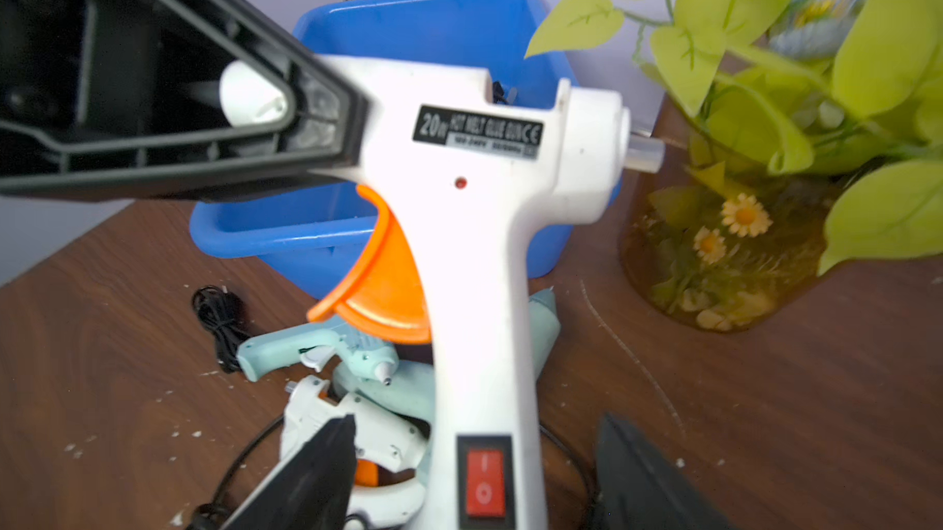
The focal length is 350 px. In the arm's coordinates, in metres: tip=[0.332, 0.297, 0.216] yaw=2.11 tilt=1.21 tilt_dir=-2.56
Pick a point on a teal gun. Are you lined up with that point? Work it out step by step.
Teal gun: at (310, 343)
Where the gripper would land, going straight down: (497, 528)
Gap right in the image ≈ -0.150 m
Gap up in the image ≈ 0.111 m
Image right, in the arm's axes = (cos(yaw), sin(yaw)) = (cos(2.11), sin(2.11)) = (-0.513, 0.858)
Image up, in the arm's axes = (-sin(yaw), cos(yaw)) = (-0.858, -0.513)
Move = gap right × image right + gap up × image up = -0.150 × (-0.513, 0.858) + 0.111 × (-0.858, -0.513) = (-0.018, -0.186) m
New position = tip + move = (0.332, 0.297) + (-0.018, -0.186) = (0.314, 0.111) m
Distance to move = √((-0.018)² + (-0.186)²) = 0.187 m
Lined up (within 0.02 m)? 0.187 ≥ 0.02, so no
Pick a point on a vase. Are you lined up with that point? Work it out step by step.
Vase: at (721, 246)
Where the gripper would land, going straight down: (497, 528)
Gap right in the image ≈ 0.160 m
Gap up in the image ≈ 0.133 m
Image right, in the arm's axes = (cos(yaw), sin(yaw)) = (cos(2.11), sin(2.11)) = (-0.513, 0.858)
Image up, in the arm's axes = (-sin(yaw), cos(yaw)) = (-0.858, -0.513)
Move = gap right × image right + gap up × image up = 0.160 × (-0.513, 0.858) + 0.133 × (-0.858, -0.513) = (-0.196, 0.069) m
New position = tip + move = (0.332, 0.297) + (-0.196, 0.069) = (0.136, 0.366) m
Distance to move = √((-0.196)² + 0.069²) = 0.208 m
Lined up (within 0.02 m)? 0.208 ≥ 0.02, so no
